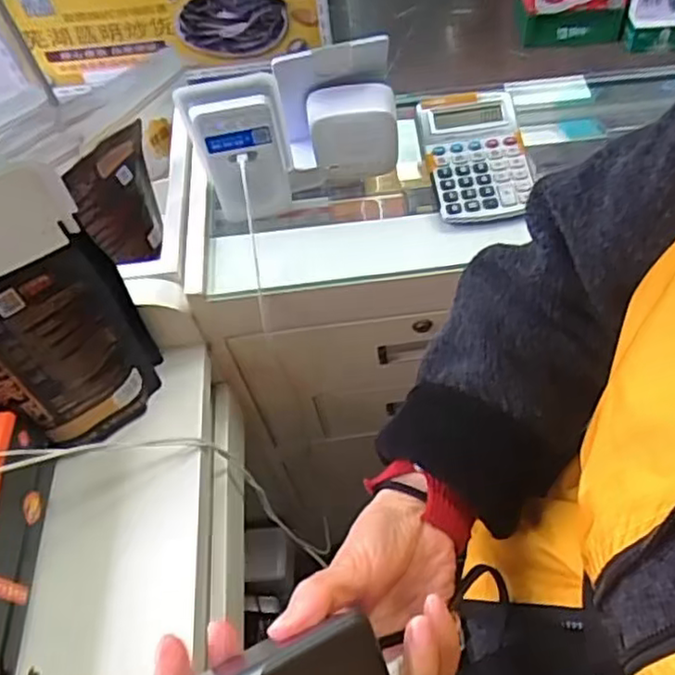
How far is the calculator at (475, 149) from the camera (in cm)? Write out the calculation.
Edges: (458, 94), (490, 222)
True size ≈ 14.2 cm
Apparent size = √((490 − 458)² + (222 − 94)²) = 132 px
Focal length ≈ 660 px
Distance from the camera = focal length × true size / apparent size = 660 × 14.2 / 132 = 71.0 cm
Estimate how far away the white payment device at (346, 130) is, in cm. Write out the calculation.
Edges: (352, 84), (352, 179)
True size ≈ 9.8 cm
Apparent size = 179 − 84 = 95 px
Distance from the camera = focal length × true size / apparent size = 660 × 9.8 / 95 = 68.1 cm
